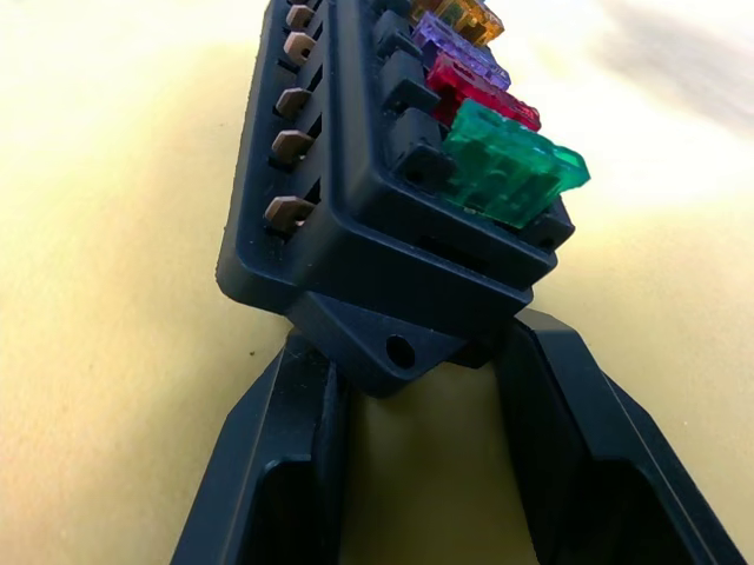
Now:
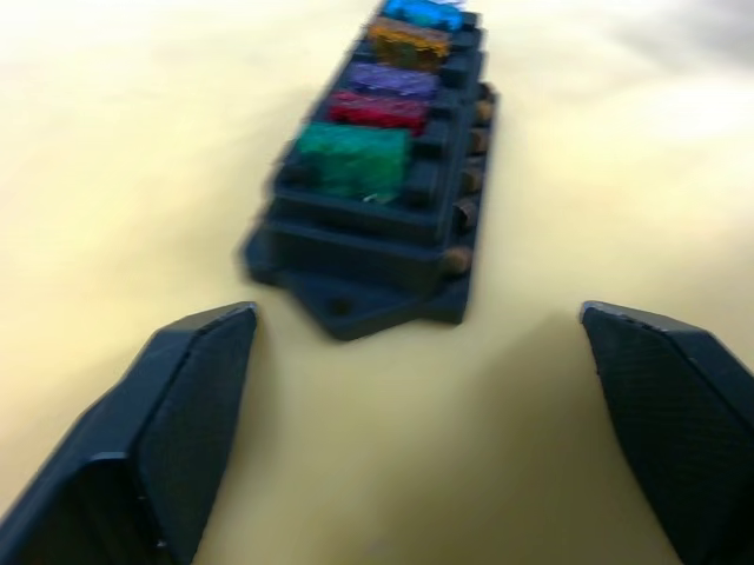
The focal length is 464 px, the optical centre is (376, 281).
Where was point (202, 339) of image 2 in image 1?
on the gripper
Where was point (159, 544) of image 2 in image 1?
on the gripper
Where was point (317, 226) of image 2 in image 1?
moved
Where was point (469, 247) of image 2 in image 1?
moved
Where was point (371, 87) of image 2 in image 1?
moved
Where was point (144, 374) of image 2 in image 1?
on the gripper
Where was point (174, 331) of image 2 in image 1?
on the gripper
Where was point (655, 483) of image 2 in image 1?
on the gripper
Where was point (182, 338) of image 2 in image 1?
on the gripper
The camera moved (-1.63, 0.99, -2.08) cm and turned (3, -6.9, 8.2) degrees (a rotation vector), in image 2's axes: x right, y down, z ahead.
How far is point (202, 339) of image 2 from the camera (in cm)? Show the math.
Same point in image 1: it moves with the camera, so can't triangulate
Depth by eye ≈ 7.1 cm
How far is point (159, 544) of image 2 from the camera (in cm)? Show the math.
Same point in image 1: it moves with the camera, so can't triangulate
Depth by eye ≈ 6.2 cm
